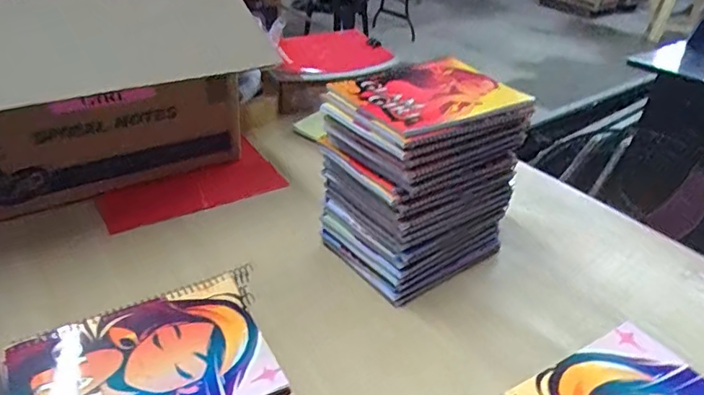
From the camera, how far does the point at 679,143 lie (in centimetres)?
219.3

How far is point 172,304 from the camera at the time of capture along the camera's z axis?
1.635ft

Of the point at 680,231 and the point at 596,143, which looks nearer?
the point at 680,231

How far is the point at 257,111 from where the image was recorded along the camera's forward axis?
1105 mm

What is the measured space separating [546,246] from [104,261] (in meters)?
0.701

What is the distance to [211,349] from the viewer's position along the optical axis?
1.506ft

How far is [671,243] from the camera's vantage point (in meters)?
0.797

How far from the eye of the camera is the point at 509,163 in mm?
669

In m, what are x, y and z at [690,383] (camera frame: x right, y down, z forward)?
(0.255, 0.141, 0.395)

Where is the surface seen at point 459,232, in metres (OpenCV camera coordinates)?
(0.138, 0.045, 0.676)

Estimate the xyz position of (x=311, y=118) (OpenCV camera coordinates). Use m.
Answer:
(-0.083, -0.161, 1.072)

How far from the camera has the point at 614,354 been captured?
420 millimetres

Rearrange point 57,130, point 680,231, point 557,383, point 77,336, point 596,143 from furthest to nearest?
point 596,143, point 680,231, point 57,130, point 77,336, point 557,383

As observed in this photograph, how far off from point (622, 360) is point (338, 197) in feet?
1.266

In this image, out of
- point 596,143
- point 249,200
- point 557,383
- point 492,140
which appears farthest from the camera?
point 596,143

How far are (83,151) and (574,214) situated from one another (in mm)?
753

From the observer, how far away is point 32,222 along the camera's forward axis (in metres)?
0.772

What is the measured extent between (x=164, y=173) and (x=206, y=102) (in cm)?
13.5

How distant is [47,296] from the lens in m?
0.908

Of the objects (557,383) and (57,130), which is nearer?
(557,383)

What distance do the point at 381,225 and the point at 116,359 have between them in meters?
0.316

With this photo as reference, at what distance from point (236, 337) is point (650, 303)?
0.548 meters
